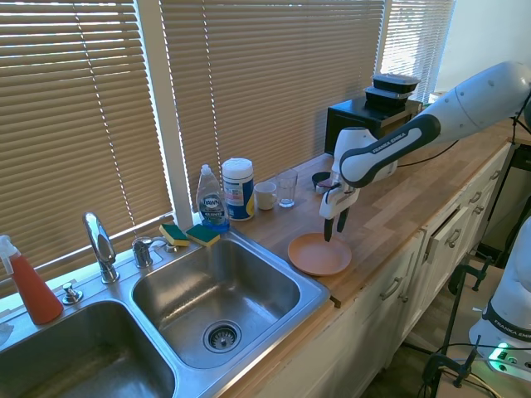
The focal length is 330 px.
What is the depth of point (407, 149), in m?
0.739
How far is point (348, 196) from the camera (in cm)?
101.8
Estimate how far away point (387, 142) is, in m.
0.762
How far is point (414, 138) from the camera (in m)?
0.726
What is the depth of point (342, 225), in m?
1.092
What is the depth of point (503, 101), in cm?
63.6
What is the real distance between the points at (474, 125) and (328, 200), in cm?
38.8
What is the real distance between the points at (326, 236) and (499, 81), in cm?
58.6
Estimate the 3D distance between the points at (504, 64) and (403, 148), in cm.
23.3
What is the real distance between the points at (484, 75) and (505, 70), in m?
0.035
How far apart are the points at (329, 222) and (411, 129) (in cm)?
37.3
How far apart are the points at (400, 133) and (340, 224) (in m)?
0.425
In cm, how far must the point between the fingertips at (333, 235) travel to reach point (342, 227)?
4.3
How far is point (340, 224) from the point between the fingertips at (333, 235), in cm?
4.7
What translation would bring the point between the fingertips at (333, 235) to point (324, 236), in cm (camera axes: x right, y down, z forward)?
-3.6, 0.1, -3.6
